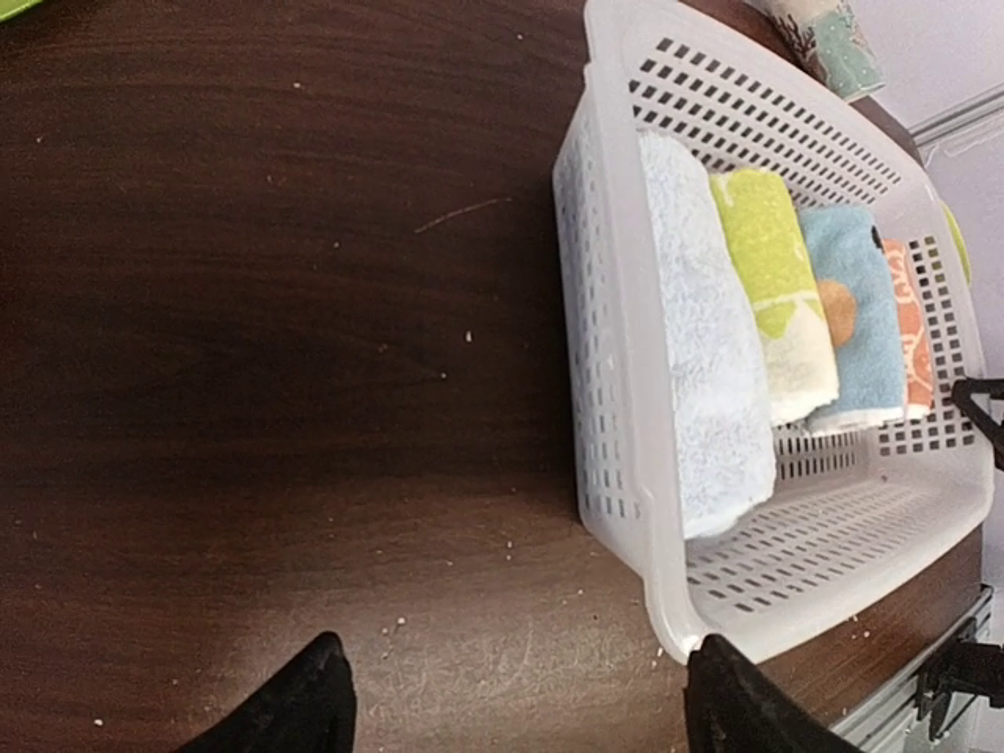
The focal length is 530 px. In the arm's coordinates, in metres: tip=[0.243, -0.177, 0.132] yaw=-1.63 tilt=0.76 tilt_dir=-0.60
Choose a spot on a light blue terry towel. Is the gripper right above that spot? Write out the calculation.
Light blue terry towel: at (841, 239)
Spot straight below the gripper: (388, 577)
Gap right in the image ≈ 0.231 m
Gap up in the image ≈ 0.174 m
Image right, in the arm's axes = (cos(yaw), sin(yaw)) = (cos(-1.63), sin(-1.63)) = (-0.059, -0.998)
Image up, in the arm's axes = (-sin(yaw), cos(yaw)) = (0.998, -0.059)
Move = gap right · image right + gap up · image up = 0.231 · (-0.059, -0.998) + 0.174 · (0.998, -0.059) = (0.160, -0.241) m
Target = tip + move = (0.243, -0.177) + (0.160, -0.241) = (0.403, -0.418) m
Length of the move = √(0.160² + (-0.241)²) = 0.289 m
Lined up (within 0.02 m)? 0.289 ≥ 0.02, so no
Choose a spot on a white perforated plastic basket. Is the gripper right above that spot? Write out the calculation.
White perforated plastic basket: at (869, 505)
Spot straight below the gripper: (388, 577)
Gap right in the image ≈ 0.279 m
Gap up in the image ≈ 0.020 m
Image right, in the arm's axes = (cos(yaw), sin(yaw)) = (cos(-1.63), sin(-1.63)) = (-0.059, -0.998)
Image up, in the arm's axes = (-sin(yaw), cos(yaw)) = (0.998, -0.059)
Move = gap right · image right + gap up · image up = 0.279 · (-0.059, -0.998) + 0.020 · (0.998, -0.059) = (0.003, -0.280) m
Target = tip + move = (0.243, -0.177) + (0.003, -0.280) = (0.246, -0.457) m
Length of the move = √(0.003² + (-0.280)²) = 0.280 m
Lined up (within 0.02 m)? 0.280 ≥ 0.02, so no
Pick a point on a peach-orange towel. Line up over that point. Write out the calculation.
Peach-orange towel: at (907, 305)
Spot straight below the gripper: (388, 577)
Gap right in the image ≈ 0.320 m
Gap up in the image ≈ 0.152 m
Image right, in the arm's axes = (cos(yaw), sin(yaw)) = (cos(-1.63), sin(-1.63)) = (-0.059, -0.998)
Image up, in the arm's axes = (-sin(yaw), cos(yaw)) = (0.998, -0.059)
Move = gap right · image right + gap up · image up = 0.320 · (-0.059, -0.998) + 0.152 · (0.998, -0.059) = (0.133, -0.328) m
Target = tip + move = (0.243, -0.177) + (0.133, -0.328) = (0.376, -0.505) m
Length of the move = √(0.133² + (-0.328)²) = 0.354 m
Lined up before moving (within 0.02 m)? 0.354 ≥ 0.02, so no
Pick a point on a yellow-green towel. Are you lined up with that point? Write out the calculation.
Yellow-green towel: at (758, 215)
Spot straight below the gripper: (388, 577)
Gap right in the image ≈ 0.163 m
Gap up in the image ≈ 0.172 m
Image right, in the arm's axes = (cos(yaw), sin(yaw)) = (cos(-1.63), sin(-1.63)) = (-0.059, -0.998)
Image up, in the arm's axes = (-sin(yaw), cos(yaw)) = (0.998, -0.059)
Move = gap right · image right + gap up · image up = 0.163 · (-0.059, -0.998) + 0.172 · (0.998, -0.059) = (0.162, -0.173) m
Target = tip + move = (0.243, -0.177) + (0.162, -0.173) = (0.405, -0.350) m
Length of the move = √(0.162² + (-0.173)²) = 0.237 m
Lined up (within 0.02 m)? 0.237 ≥ 0.02, so no
